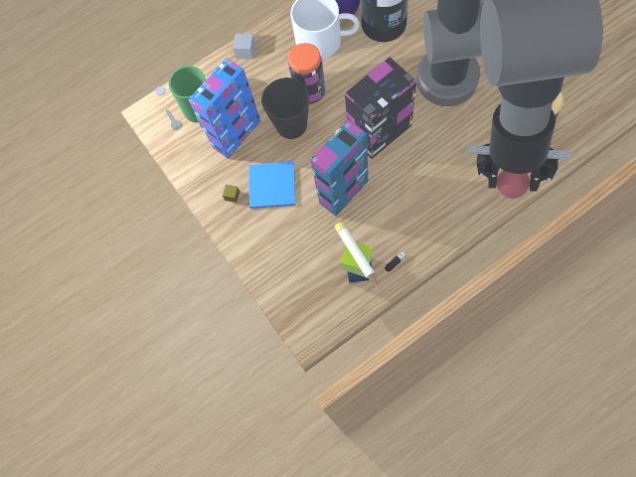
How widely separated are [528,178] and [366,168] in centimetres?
33.6

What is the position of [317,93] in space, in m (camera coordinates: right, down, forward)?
(-0.001, -0.266, 1.234)

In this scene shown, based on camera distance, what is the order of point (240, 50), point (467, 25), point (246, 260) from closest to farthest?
point (467, 25) → point (246, 260) → point (240, 50)

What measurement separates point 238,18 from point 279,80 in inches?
40.51

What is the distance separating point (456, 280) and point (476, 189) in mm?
632

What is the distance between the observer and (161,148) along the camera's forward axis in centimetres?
125.9

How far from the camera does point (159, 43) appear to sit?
2.10 meters

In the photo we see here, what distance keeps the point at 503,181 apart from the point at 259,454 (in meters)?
1.08

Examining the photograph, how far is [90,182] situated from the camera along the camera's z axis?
6.422ft

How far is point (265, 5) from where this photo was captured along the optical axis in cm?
211.0

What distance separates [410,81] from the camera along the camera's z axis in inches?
42.86

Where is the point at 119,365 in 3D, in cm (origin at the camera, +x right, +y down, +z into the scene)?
(-52.5, 33.5, 177.5)

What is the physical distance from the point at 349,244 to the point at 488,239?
33.24 inches

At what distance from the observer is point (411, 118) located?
1205 millimetres

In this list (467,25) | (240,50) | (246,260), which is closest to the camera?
(467,25)

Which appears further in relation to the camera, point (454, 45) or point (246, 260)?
point (246, 260)

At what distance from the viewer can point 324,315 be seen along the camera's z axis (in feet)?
3.71

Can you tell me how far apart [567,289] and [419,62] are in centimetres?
82.5

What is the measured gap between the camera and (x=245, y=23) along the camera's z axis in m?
2.09

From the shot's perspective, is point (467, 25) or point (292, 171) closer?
point (467, 25)

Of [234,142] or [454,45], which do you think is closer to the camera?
[454,45]

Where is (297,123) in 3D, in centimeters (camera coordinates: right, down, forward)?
(-3.6, -20.2, 118.0)

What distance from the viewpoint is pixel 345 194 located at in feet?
3.75
